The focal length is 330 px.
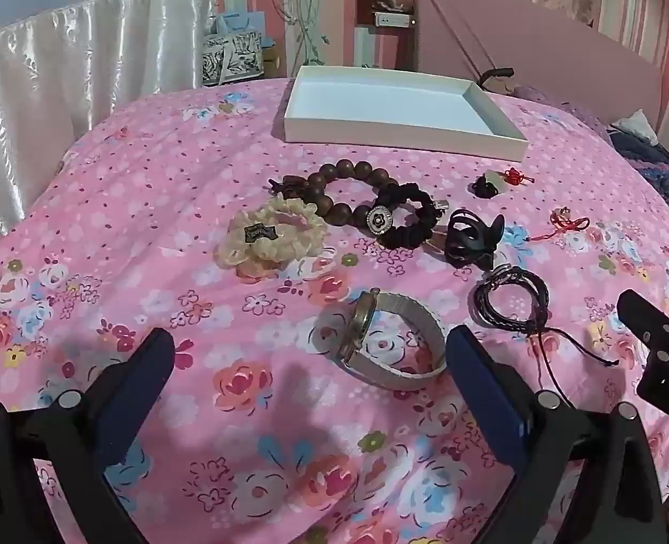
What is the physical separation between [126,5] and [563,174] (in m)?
0.823

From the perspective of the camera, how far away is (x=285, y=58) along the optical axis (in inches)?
45.92

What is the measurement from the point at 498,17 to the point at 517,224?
4.369 ft

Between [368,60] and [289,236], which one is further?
[368,60]

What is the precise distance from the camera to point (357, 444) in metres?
0.174

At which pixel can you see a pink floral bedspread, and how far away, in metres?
[147, 196], 0.299 metres

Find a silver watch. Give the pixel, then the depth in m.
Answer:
(383, 347), 0.219 m

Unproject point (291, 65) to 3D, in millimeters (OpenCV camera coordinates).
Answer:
(-168, -864, 1190)

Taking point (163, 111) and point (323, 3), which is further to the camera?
point (323, 3)

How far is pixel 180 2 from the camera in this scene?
525 millimetres

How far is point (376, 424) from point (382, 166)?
276 millimetres

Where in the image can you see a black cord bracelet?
(512, 299)

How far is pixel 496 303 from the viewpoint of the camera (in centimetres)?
24.1

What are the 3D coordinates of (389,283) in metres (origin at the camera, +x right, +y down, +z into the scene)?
(0.042, 0.009, 0.251)

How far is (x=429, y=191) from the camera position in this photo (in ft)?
1.084

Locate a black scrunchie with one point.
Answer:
[407,217]

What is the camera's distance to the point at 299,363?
207 mm

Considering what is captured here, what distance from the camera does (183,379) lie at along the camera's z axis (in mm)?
192

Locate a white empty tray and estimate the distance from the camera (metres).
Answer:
(393, 110), 0.464 metres

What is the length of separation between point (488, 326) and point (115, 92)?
2.455 feet

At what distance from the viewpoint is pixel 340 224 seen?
0.957 ft

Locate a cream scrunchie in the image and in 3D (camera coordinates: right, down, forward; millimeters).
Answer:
[273,237], at (-48, -27, 259)

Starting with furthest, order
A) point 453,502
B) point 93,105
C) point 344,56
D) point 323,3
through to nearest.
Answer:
1. point 344,56
2. point 323,3
3. point 93,105
4. point 453,502
